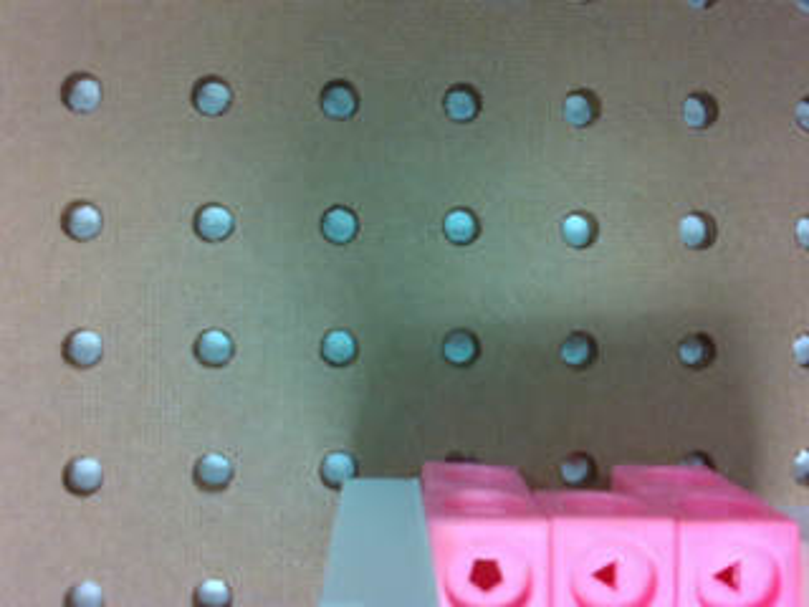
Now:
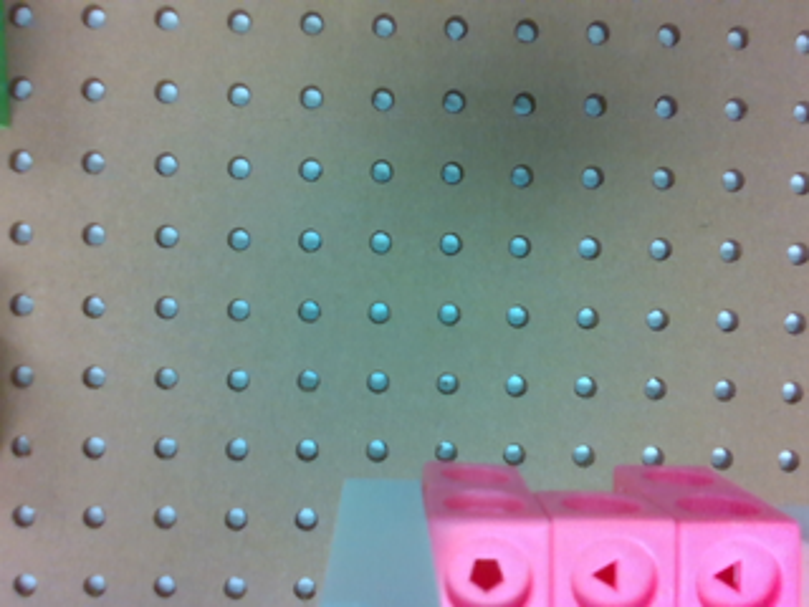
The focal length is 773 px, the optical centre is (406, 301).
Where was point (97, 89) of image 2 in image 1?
out of view
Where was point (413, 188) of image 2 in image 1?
[395, 129]
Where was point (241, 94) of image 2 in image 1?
out of view
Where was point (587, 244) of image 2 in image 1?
[692, 224]
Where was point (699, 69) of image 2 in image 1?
out of view
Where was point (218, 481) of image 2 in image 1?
out of view
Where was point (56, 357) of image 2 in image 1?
out of view
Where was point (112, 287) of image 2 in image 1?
out of view
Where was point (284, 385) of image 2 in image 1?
[169, 483]
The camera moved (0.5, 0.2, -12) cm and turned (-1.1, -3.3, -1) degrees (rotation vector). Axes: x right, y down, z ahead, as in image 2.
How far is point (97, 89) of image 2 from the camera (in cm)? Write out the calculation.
Match in image 1: out of view, so can't triangulate
Depth ≈ 27.5 cm
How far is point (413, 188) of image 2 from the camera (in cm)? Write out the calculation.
Match in image 1: (395, 129)
Lens distortion: small
With the camera's turn undone = (395, 129) rotated by (1.1, 3.3, 1) degrees = (443, 113)
Parallax in y = 113 − 188 = -75 px
Pixels from centre = 113 − 301 = -188 px
Depth = (focal length × move down − pixels from centre × move ahead) / parallax = (773 × 0.2 − (-188) × (-12)) / (-75) = (154.6 − 2256) / (-75) = -2101.4 / (-75) = 28.0 cm
